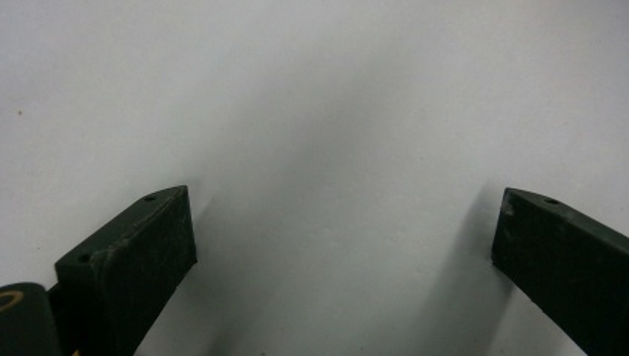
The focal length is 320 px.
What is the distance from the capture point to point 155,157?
0.104 metres

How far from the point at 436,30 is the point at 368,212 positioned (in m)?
0.071

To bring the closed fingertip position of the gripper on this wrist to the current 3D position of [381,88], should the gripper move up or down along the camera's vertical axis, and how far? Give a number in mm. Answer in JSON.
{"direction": "up", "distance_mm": 38}

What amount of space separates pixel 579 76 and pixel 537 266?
0.254ft

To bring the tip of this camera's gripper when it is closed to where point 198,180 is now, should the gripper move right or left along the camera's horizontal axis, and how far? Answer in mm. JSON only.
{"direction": "left", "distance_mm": 47}

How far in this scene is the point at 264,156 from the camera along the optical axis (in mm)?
104

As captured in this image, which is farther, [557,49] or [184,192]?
[557,49]

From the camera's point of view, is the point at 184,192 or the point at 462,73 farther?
the point at 462,73

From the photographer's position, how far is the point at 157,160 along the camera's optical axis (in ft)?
0.340

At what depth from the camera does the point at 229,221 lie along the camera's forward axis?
0.099 meters

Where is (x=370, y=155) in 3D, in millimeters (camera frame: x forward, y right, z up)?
(104, 18, 7)

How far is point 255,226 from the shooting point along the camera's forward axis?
99 mm

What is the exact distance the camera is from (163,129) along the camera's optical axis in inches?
4.18

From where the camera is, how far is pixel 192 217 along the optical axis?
10.0 centimetres

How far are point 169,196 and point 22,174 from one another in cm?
6.5

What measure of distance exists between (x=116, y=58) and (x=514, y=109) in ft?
0.454

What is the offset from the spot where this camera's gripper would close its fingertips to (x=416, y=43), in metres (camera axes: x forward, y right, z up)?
(0.000, 0.026, 0.055)

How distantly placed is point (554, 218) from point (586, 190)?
45 millimetres

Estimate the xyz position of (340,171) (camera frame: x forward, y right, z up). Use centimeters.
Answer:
(10.3, 0.8, 0.2)

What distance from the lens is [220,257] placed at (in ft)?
0.316

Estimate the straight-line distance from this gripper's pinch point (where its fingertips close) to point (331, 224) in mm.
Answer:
17

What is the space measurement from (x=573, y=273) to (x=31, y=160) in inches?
5.98

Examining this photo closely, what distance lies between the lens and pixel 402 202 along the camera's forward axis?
0.328 ft

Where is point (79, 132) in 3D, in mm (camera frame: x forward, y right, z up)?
(106, -78, 15)

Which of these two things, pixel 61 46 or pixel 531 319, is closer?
pixel 531 319
